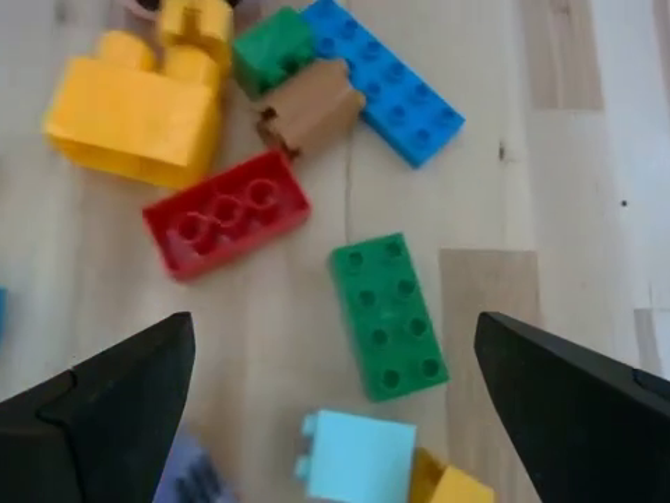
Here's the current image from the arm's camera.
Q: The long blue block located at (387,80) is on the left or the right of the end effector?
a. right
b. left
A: a. right
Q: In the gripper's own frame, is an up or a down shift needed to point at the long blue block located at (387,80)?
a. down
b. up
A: b. up
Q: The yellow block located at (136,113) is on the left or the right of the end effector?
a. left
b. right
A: a. left
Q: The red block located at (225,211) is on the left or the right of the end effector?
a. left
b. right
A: a. left
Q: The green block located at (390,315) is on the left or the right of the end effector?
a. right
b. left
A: a. right
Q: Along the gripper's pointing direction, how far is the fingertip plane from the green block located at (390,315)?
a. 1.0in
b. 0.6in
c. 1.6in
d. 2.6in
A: d. 2.6in
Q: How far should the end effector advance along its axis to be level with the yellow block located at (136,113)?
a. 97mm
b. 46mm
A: a. 97mm
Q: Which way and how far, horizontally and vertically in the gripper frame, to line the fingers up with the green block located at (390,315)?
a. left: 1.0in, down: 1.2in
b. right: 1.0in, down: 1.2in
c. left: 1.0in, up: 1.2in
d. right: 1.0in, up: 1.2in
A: b. right: 1.0in, down: 1.2in
